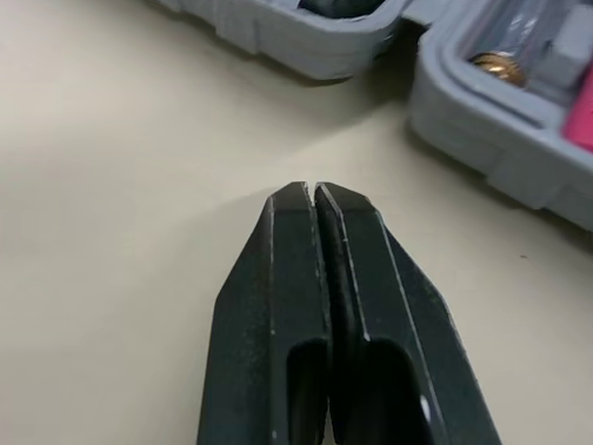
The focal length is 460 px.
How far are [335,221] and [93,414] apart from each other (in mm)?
53

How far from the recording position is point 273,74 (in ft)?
0.383

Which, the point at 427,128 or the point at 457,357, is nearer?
the point at 457,357

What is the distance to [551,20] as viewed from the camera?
0.404 ft

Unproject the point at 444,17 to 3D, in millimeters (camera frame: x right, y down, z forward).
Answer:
(34, -48, 105)

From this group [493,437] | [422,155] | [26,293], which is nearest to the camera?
[493,437]

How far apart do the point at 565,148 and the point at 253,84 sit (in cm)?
7.1

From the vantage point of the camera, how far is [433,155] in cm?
10.8

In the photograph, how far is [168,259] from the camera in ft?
0.300

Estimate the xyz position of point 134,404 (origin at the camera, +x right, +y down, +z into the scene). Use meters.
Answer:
(-0.028, 0.031, 0.077)

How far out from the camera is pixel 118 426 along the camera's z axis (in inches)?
2.96

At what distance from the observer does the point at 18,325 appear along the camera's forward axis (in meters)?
0.083

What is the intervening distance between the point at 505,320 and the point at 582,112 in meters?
0.049

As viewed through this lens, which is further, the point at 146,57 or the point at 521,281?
the point at 146,57

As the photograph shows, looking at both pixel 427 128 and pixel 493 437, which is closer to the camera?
pixel 493 437

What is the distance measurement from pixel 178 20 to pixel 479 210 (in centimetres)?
9.2

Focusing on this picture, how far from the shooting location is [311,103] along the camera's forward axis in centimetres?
11.3

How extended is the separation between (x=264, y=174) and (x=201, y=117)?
2.2 centimetres

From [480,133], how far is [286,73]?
51 mm

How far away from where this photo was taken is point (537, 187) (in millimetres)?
96

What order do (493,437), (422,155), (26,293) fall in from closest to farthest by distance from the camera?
(493,437), (26,293), (422,155)

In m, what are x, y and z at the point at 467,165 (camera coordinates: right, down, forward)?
(0.039, -0.013, 0.104)

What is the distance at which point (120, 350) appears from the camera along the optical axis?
0.268 feet
